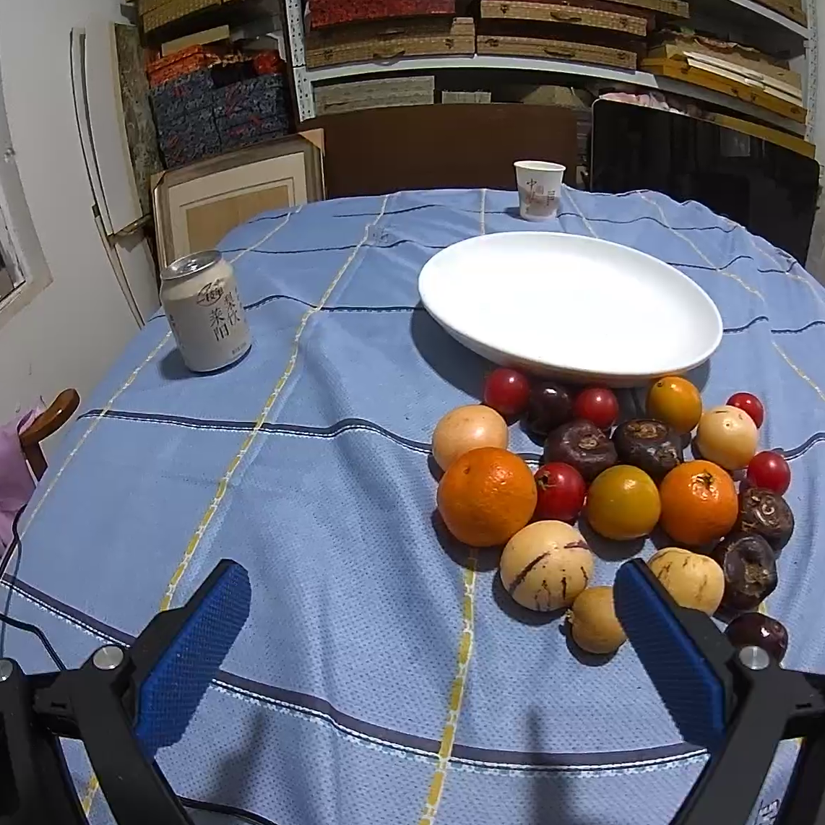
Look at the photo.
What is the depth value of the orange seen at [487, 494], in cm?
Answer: 19.0 cm
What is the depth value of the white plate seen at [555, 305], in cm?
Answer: 36.7 cm
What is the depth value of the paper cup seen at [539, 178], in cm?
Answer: 51.6 cm
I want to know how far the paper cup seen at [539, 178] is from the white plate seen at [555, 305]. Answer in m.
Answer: 0.284 m
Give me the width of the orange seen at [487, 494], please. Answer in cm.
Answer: 4.6 cm
